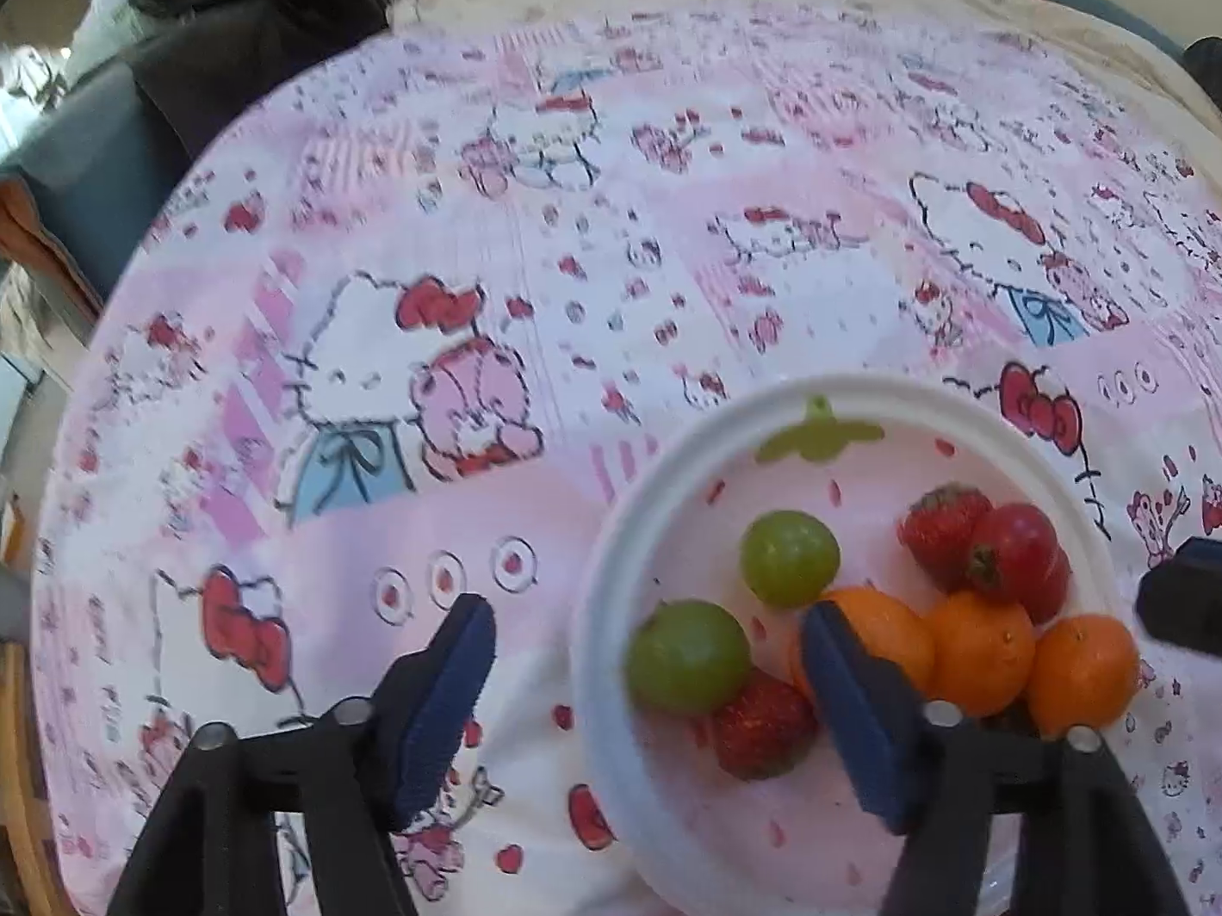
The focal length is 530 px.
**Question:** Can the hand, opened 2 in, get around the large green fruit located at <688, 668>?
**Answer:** yes

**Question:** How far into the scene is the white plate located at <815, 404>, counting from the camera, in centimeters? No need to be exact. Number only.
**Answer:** 18

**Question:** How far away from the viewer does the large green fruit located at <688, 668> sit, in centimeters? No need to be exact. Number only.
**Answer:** 13

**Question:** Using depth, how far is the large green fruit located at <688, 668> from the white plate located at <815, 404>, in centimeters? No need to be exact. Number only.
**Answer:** 10

